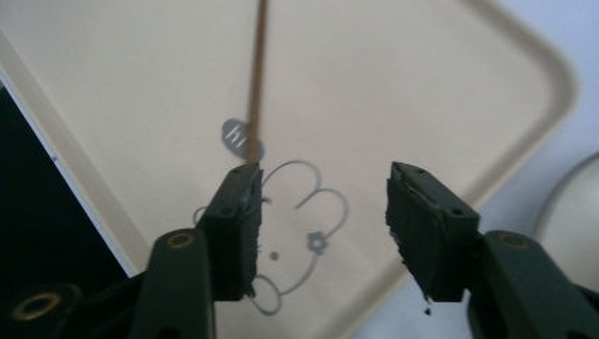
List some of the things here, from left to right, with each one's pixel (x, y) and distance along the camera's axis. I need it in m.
beige plastic tray: [139, 105]; 0.188 m
brown wooden stick: [252, 146]; 0.180 m

